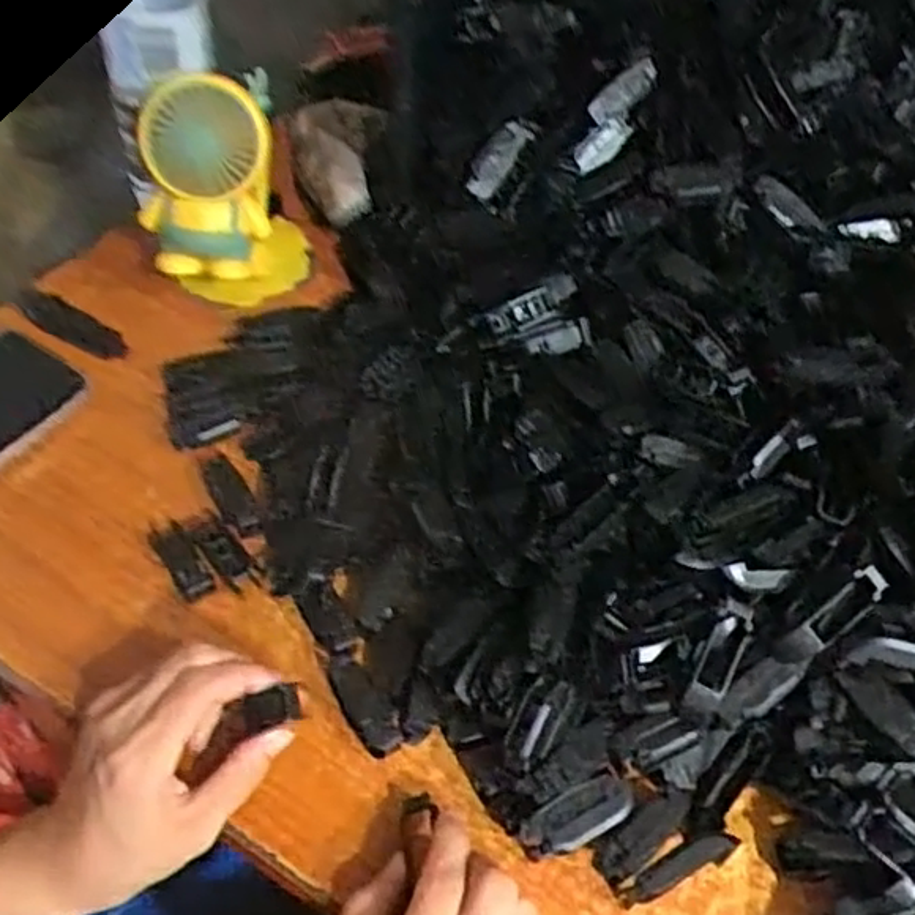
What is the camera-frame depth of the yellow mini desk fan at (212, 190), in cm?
56.4
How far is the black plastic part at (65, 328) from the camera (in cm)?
58.9
